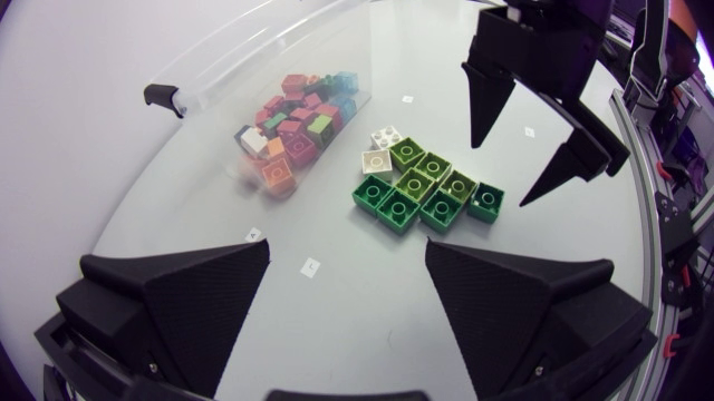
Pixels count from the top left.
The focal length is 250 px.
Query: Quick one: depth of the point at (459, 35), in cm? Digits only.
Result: 49.9
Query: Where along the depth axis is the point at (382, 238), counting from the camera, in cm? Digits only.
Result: 24.9
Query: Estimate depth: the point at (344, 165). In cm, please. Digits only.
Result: 31.6
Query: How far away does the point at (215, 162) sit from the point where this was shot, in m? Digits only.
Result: 0.375
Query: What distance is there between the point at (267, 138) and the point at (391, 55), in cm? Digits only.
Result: 36.5
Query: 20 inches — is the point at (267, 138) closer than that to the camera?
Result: Yes.
